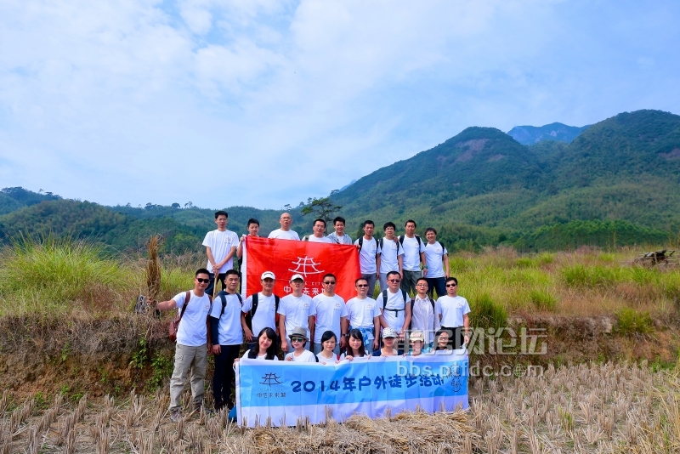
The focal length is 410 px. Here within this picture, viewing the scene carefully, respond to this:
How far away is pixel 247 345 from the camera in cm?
664

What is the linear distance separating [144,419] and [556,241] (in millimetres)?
26649

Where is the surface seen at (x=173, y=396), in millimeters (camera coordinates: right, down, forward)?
(-2116, 2159, 5215)

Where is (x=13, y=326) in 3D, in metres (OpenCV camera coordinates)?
(-4.92, 1.49, 6.16)

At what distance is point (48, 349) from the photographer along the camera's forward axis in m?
6.11

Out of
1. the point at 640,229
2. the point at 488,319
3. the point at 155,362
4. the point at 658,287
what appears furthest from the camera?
the point at 640,229

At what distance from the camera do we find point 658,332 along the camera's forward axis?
8.87 metres

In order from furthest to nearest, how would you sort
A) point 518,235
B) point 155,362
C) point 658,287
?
point 518,235, point 658,287, point 155,362

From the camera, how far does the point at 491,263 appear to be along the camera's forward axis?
1531cm

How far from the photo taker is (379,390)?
5250 mm

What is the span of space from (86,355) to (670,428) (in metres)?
7.71

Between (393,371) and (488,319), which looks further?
(488,319)

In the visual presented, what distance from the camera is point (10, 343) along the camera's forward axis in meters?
6.09

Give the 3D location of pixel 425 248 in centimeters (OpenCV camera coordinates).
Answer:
(149, 38, 713)

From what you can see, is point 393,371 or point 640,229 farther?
point 640,229

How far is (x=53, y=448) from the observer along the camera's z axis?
452cm

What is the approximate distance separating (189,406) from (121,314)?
2.04 meters

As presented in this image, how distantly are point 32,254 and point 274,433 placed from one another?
6.08m

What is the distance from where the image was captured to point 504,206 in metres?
58.3

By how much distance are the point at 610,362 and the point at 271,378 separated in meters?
6.52

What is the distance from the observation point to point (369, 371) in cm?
523

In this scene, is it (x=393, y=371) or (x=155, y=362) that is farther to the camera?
(x=155, y=362)

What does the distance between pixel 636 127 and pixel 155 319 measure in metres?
97.1
